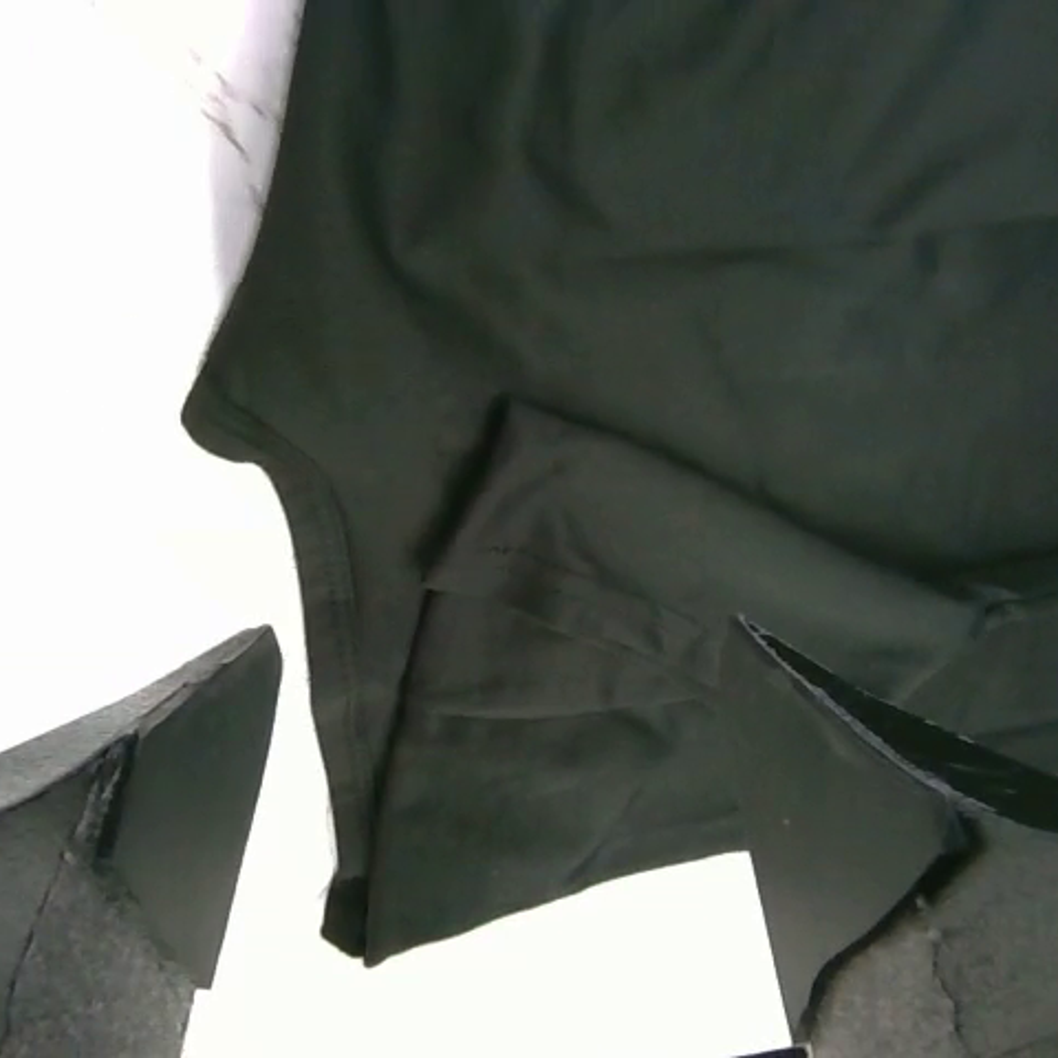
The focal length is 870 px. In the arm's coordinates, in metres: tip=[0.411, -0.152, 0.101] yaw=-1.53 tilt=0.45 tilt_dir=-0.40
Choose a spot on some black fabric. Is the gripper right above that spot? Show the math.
Black fabric: at (651, 320)
Going straight down, the gripper lands at: (430, 455)
Offset right in the picture ≈ 0.056 m
Offset up in the picture ≈ 0.032 m
Picture right, in the arm's axes = (cos(yaw), sin(yaw)) = (cos(-1.53), sin(-1.53)) = (0.041, -0.999)
Picture up, in the arm's axes = (-sin(yaw), cos(yaw)) = (0.999, 0.041)
Move = offset right × picture right + offset up × picture up = 0.056 × (0.041, -0.999) + 0.032 × (0.999, 0.041) = (0.034, -0.055) m
Goal = tip + move = (0.411, -0.152) + (0.034, -0.055) = (0.445, -0.207) m
Length of the move = √(0.034² + (-0.055)²) = 0.065 m
Lined up (within 0.02 m)? 0.065 ≥ 0.02, so no
